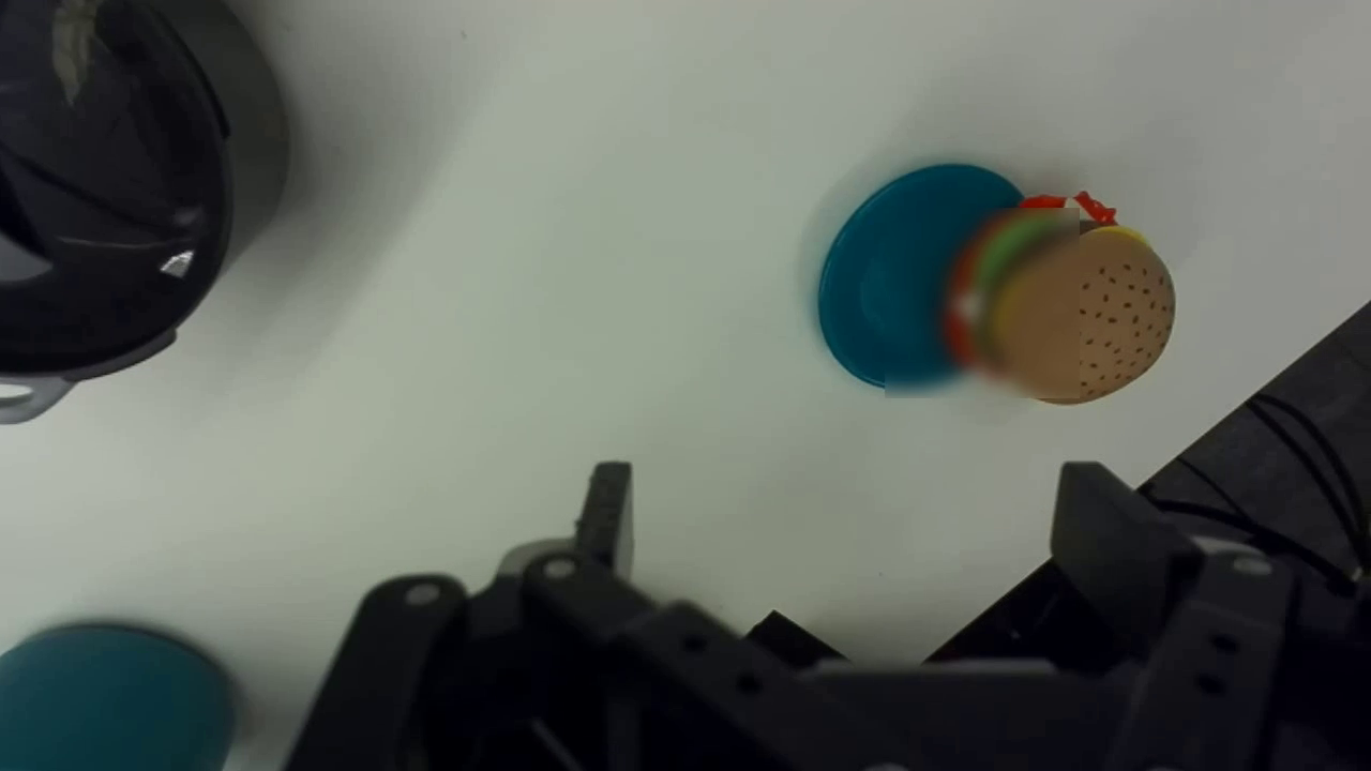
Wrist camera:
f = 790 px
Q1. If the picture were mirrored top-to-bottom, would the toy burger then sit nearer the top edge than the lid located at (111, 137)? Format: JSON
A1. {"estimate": "yes"}

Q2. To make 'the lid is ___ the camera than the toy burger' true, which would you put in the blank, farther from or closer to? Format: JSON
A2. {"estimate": "closer to"}

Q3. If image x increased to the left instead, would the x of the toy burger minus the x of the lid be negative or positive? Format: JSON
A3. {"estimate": "negative"}

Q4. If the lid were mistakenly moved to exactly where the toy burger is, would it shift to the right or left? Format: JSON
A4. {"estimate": "right"}

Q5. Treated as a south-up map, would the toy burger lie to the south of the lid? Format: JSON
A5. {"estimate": "no"}

